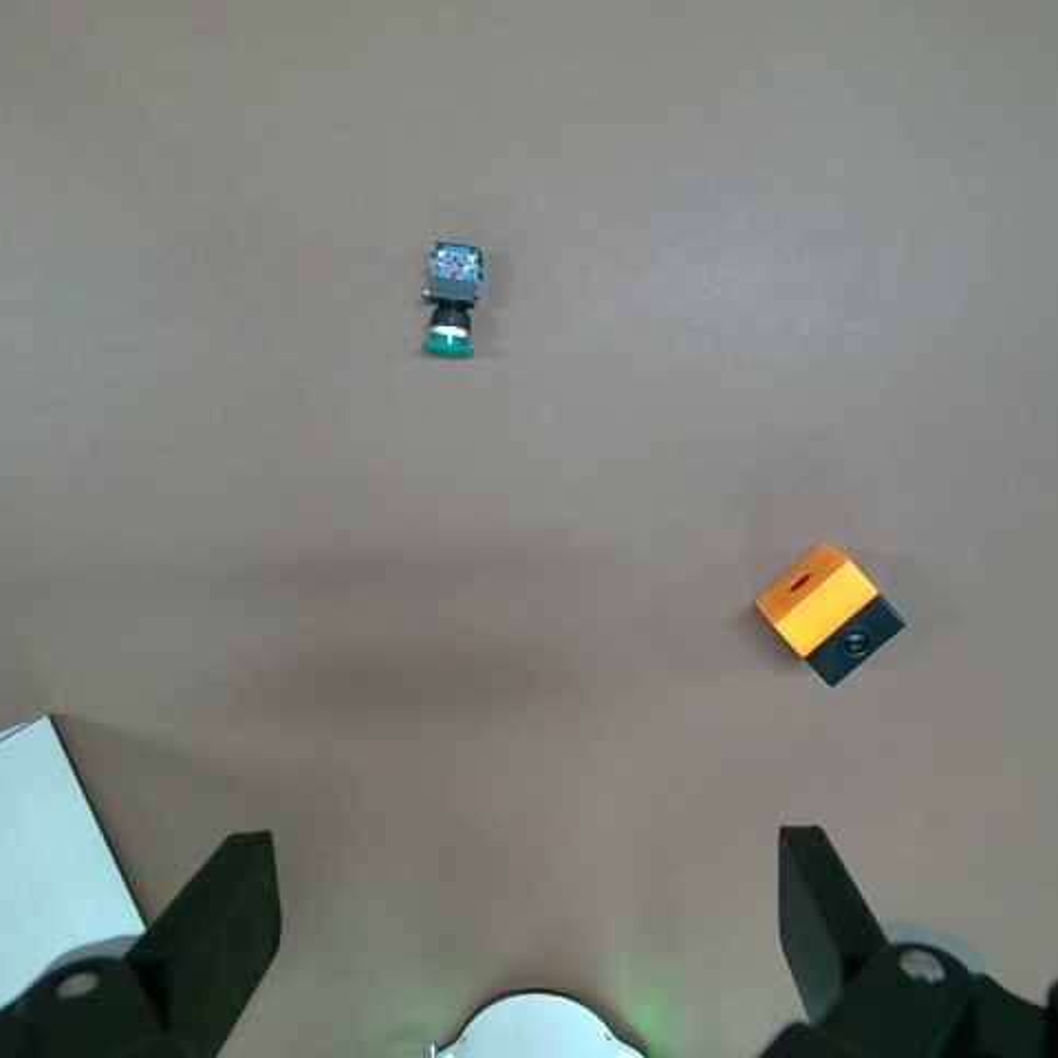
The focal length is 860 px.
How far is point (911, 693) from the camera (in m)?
0.692
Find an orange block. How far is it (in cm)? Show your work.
Pixel: (827, 589)
Endpoints: (778, 632), (854, 564)
Apparent size = √((854 - 778)² + (632 - 564)²) = 102 px
Real size ≈ 7.2 cm
Depth = focal length × real size / apparent size = 860 × 7.2 / 102 = 60.7 cm
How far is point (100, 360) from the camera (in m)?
0.659
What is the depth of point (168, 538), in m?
0.680
